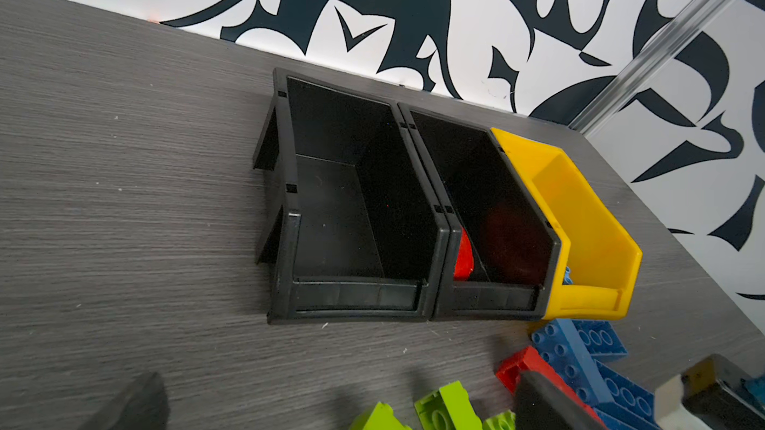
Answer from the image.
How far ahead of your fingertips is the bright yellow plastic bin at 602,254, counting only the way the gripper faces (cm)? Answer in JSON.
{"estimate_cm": 24.6}
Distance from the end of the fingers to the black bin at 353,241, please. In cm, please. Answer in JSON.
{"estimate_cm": 23.3}
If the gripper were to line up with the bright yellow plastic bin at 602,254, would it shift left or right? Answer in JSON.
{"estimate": "right"}
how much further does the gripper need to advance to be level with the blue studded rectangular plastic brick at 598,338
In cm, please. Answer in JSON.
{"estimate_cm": 17.8}
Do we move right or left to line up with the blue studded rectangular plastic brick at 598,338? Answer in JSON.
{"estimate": "right"}
